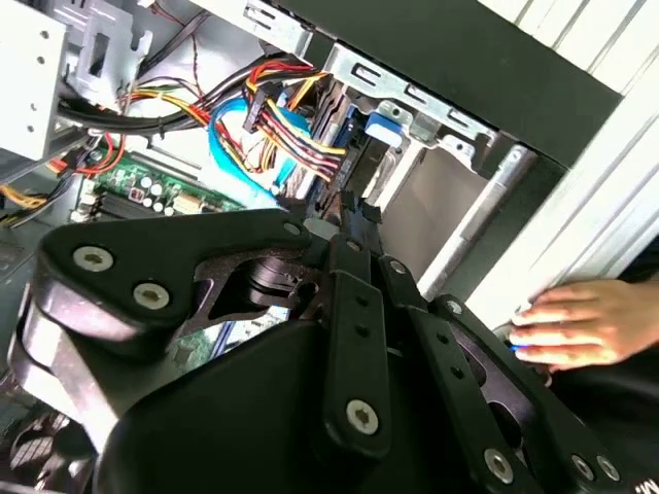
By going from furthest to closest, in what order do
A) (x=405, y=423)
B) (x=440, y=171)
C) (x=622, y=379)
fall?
(x=622, y=379) > (x=440, y=171) > (x=405, y=423)

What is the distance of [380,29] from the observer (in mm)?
156

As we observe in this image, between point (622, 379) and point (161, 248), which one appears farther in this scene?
point (622, 379)

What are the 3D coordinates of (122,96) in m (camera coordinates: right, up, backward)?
(-0.136, 0.098, -0.266)

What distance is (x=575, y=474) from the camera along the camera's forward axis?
0.250ft

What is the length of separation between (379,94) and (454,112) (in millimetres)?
34

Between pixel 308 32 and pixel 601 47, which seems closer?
pixel 308 32

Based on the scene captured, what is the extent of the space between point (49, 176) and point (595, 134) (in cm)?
38.7

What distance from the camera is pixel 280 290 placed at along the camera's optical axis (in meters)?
0.112

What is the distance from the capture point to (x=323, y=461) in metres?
0.061

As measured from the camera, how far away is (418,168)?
345mm

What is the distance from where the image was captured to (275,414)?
0.066 m

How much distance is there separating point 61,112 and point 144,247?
0.627ft

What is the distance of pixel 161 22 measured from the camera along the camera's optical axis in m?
0.294

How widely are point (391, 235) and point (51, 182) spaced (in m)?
0.290

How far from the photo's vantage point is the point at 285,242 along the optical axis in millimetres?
109

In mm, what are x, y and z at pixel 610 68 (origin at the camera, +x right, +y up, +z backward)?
(232, 145, -332)

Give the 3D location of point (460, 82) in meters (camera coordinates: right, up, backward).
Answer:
(0.055, 0.067, -0.166)

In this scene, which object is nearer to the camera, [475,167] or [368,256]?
[368,256]

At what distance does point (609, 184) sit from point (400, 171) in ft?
0.955

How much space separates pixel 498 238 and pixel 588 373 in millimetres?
386

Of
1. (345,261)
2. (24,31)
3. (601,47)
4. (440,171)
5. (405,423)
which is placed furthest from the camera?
(601,47)

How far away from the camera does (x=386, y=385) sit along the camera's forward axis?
0.072 meters
